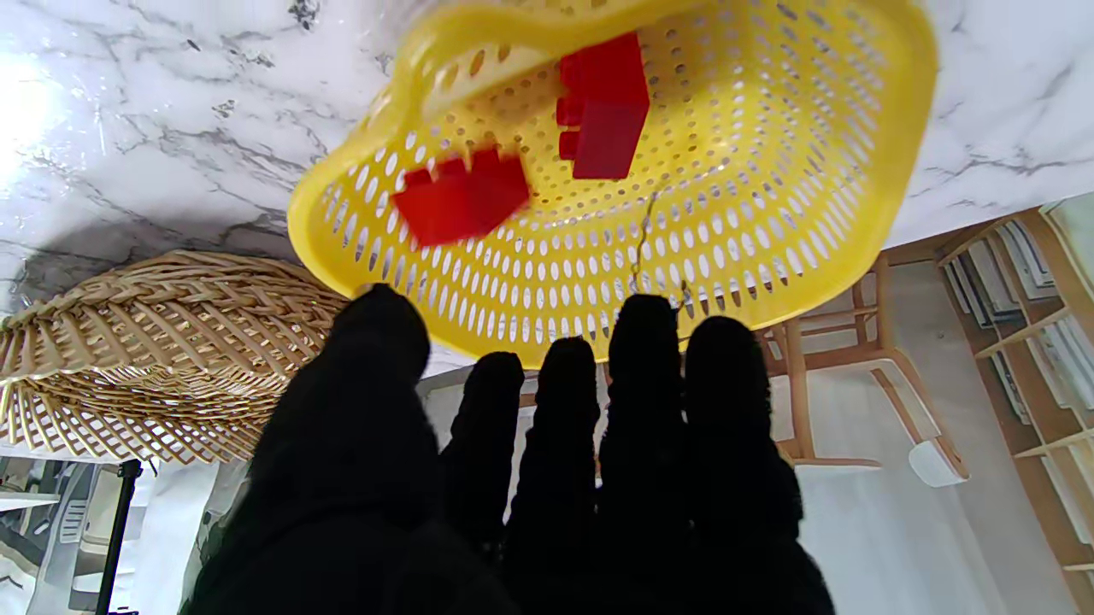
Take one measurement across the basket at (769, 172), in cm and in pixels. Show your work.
True size ≈ 15.9 cm
Opposite edges: (298, 185), (908, 185)
Size in the image = 908 - 298 = 610 px
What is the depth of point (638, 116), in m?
0.139
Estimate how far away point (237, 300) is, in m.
0.221
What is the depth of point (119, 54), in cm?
14.6
